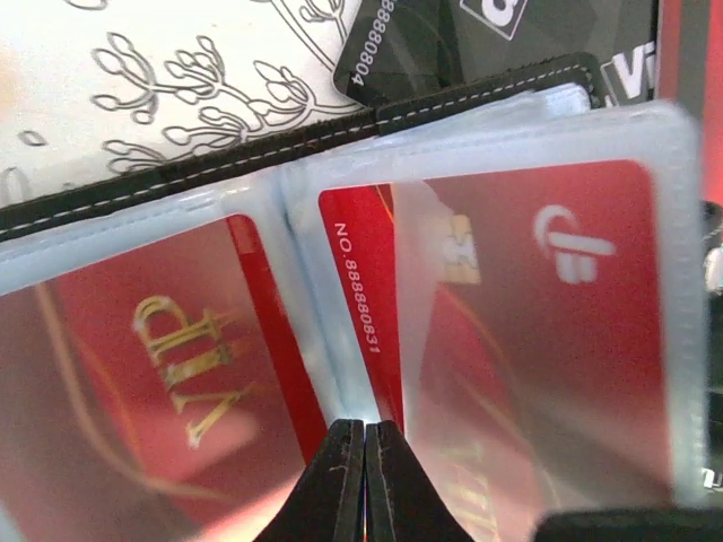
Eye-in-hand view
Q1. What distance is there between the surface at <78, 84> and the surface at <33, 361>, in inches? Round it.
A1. 2

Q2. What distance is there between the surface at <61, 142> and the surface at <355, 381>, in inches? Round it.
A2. 3

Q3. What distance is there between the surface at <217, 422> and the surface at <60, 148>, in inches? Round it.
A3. 2

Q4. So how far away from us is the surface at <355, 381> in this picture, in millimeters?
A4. 105

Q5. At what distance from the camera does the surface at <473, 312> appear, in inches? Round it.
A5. 3

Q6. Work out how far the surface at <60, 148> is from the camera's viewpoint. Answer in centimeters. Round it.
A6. 8

